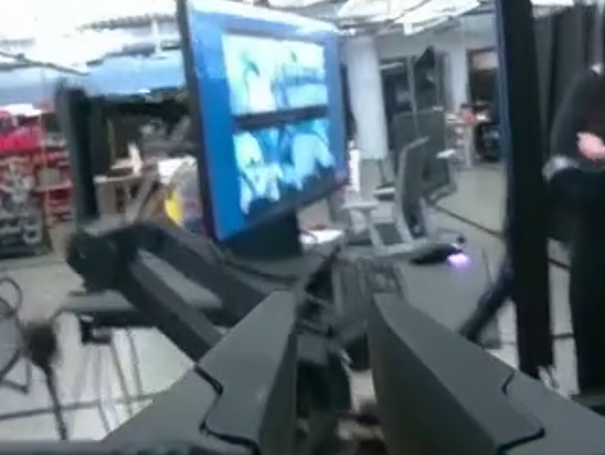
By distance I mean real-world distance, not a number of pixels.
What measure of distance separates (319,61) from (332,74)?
2.91 inches

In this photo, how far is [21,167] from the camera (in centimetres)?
349.1

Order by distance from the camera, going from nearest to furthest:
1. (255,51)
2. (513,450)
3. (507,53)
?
(513,450) < (507,53) < (255,51)

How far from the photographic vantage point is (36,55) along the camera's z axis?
3713mm

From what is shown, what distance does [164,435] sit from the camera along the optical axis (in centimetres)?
5.9

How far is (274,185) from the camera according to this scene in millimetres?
1113

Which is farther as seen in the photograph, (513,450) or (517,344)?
(517,344)

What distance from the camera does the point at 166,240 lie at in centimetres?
73.4

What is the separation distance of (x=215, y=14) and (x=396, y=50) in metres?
3.031

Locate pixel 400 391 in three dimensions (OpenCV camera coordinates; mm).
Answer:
(14, 23, 88)

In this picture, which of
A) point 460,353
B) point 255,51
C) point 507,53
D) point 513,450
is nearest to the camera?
point 513,450

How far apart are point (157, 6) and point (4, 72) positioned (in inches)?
41.84

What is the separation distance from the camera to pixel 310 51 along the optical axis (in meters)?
1.262

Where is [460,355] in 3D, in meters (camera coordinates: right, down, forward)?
(0.020, 0.016, 0.080)

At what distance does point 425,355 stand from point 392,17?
3.922 meters

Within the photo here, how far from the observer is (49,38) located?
369.8 centimetres

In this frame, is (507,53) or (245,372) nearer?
(245,372)

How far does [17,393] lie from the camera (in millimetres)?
2171

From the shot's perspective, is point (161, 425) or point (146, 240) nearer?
point (161, 425)

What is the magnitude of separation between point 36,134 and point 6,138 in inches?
7.37

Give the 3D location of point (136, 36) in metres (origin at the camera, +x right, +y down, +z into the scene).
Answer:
(-1.037, -1.184, 3.716)

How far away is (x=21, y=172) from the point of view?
3493 millimetres

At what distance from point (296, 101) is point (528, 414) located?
46.16 inches
